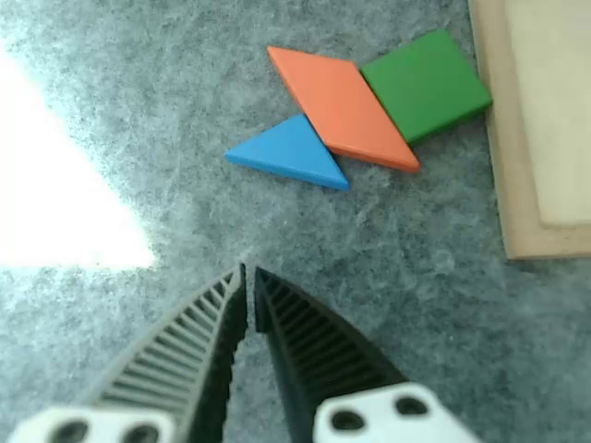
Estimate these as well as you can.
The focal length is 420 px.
the point at (177,242) z-depth: 14.1 cm
Euclidean distance the point at (564,302) to the point at (132,417): 13.1 cm
camera depth of the point at (424,53): 14.4 cm
depth of the point at (564,302): 13.4 cm
depth of the point at (448,161): 14.5 cm
real distance the point at (379,19) to the point at (177,242): 11.1 cm
range to the point at (55,315): 13.8 cm
farthest of the point at (379,19) and the point at (132,417): The point at (379,19)
